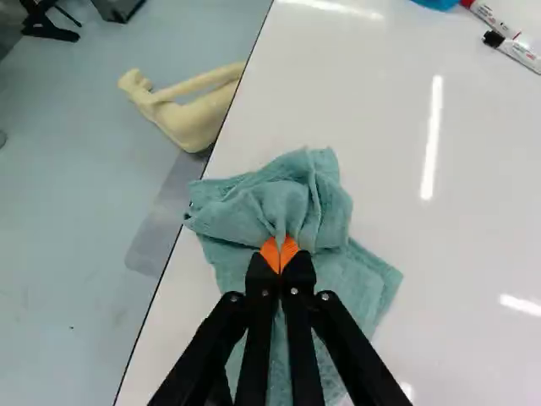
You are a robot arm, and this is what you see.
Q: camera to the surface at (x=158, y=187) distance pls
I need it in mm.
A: 1057 mm
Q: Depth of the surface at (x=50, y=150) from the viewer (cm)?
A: 113.5 cm
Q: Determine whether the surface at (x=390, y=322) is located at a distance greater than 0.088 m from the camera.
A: yes
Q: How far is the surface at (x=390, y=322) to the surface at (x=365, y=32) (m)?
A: 0.408 m
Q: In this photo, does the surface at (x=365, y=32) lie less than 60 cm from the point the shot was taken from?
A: yes
